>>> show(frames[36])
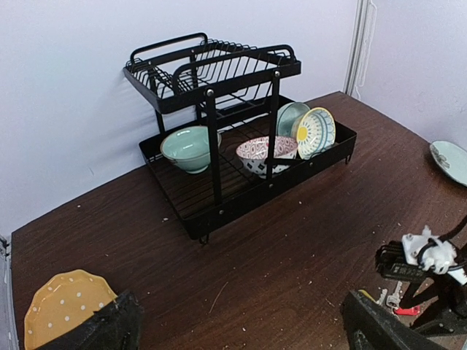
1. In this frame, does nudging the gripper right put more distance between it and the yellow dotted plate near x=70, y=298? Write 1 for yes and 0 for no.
1
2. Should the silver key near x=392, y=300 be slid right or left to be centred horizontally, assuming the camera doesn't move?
left
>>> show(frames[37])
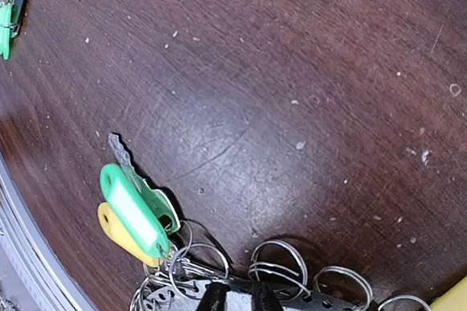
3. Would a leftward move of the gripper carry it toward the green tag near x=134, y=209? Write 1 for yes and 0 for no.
1
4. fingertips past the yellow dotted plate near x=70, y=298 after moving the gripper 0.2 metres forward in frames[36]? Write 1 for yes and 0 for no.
1
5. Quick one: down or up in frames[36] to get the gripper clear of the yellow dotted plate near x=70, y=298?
up
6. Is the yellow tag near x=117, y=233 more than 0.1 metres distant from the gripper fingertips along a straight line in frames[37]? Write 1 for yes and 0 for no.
0
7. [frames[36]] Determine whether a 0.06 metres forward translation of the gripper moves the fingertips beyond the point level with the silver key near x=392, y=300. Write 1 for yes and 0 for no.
0
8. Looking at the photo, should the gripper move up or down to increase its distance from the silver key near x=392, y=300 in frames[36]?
up
